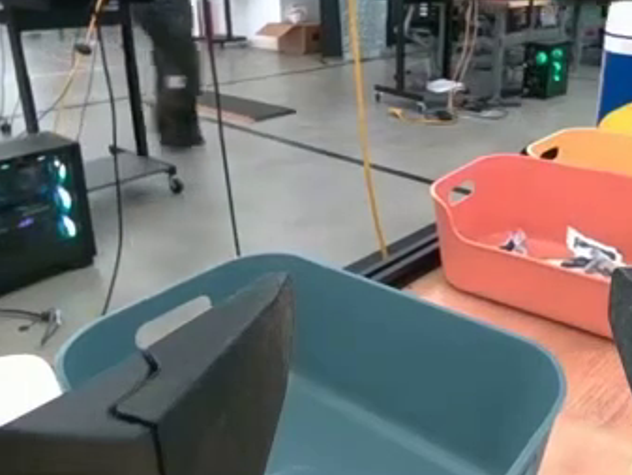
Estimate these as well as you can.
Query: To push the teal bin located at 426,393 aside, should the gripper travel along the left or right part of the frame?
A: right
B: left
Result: A
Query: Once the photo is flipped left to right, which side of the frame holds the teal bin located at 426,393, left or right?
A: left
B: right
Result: A
